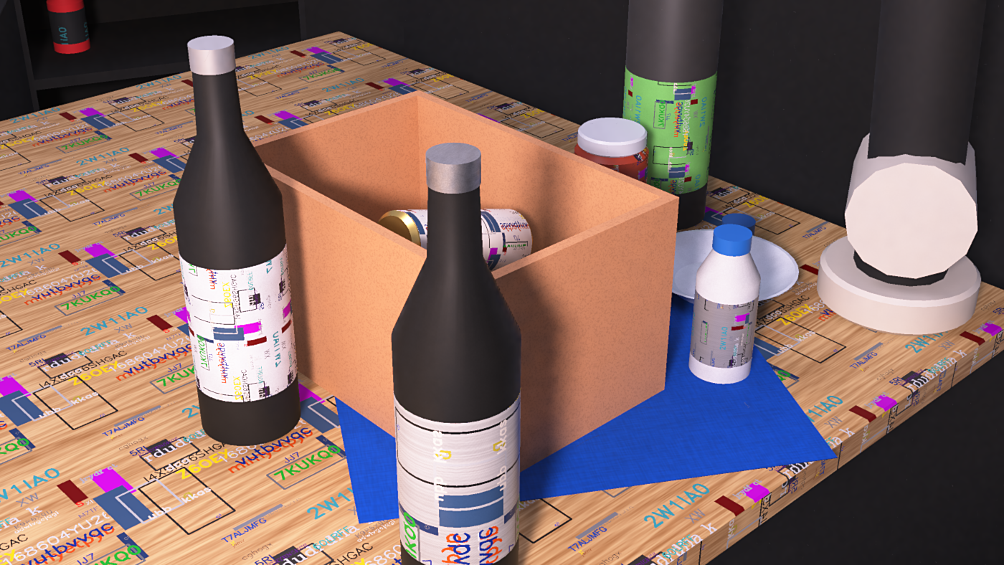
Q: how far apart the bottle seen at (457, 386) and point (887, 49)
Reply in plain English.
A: My estimate is 522 millimeters.
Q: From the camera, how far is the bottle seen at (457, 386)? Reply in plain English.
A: It's about 732 millimeters away.
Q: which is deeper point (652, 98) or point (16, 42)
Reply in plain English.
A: Probably point (16, 42).
